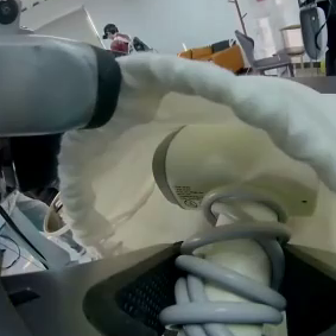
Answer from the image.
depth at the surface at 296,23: 1.53 m
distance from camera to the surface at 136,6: 3.41 m
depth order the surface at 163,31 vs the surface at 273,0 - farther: the surface at 163,31
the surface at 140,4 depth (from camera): 3.29 m
